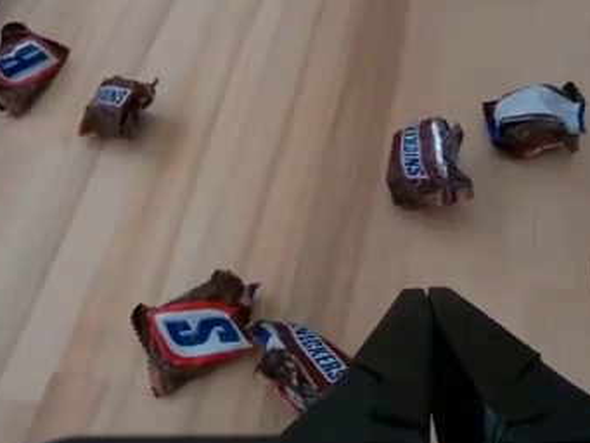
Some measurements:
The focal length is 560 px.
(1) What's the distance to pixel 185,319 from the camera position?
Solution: about 22 cm
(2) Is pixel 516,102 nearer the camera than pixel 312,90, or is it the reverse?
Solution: pixel 516,102
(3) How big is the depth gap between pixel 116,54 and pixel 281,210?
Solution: about 8 cm
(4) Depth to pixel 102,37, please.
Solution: about 34 cm
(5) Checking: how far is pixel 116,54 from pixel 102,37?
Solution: about 2 cm
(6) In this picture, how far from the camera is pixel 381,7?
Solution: about 30 cm
